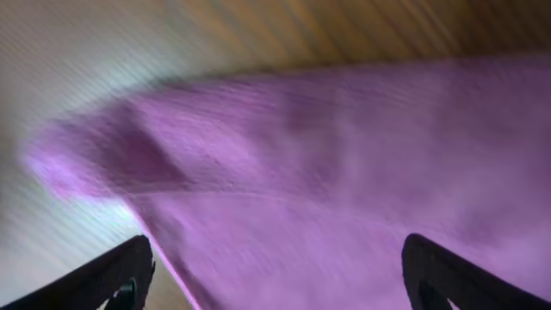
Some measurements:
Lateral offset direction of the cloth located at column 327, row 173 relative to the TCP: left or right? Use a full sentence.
In the photo, the cloth located at column 327, row 173 is found to the right of the gripper.
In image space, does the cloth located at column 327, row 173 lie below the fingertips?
No.
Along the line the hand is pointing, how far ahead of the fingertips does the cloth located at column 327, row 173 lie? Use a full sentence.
Along where the gripper points, the separation between its tips and the cloth located at column 327, row 173 is 0.077 metres.
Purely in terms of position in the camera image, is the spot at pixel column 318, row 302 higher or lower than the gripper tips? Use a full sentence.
In the camera image, the spot at pixel column 318, row 302 appears lower than the gripper tips.
